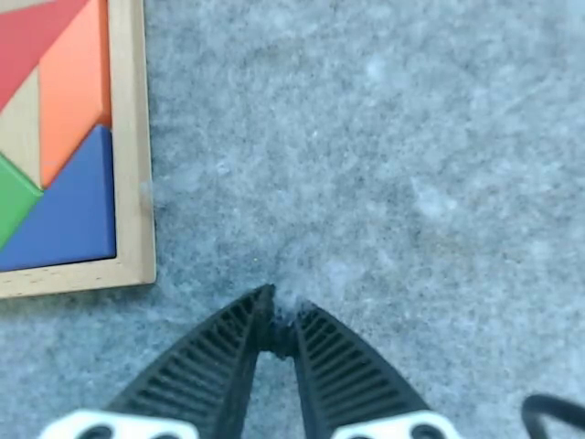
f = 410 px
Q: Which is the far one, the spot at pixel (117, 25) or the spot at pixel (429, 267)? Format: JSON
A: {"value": "spot at pixel (117, 25)"}
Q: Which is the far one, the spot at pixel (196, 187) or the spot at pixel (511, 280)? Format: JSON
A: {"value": "spot at pixel (196, 187)"}
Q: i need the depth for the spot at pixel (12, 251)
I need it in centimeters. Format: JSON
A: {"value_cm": 14.6}
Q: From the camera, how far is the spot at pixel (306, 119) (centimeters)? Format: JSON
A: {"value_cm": 14.2}
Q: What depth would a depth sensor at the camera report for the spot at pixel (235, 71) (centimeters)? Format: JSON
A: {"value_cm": 14.9}
